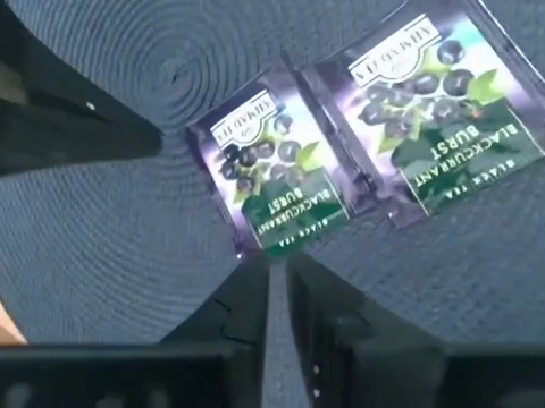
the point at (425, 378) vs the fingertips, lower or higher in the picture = lower
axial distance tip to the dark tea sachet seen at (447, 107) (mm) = 45
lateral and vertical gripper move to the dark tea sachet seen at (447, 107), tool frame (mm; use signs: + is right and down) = [+64, -42]
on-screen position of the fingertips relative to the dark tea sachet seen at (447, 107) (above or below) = below
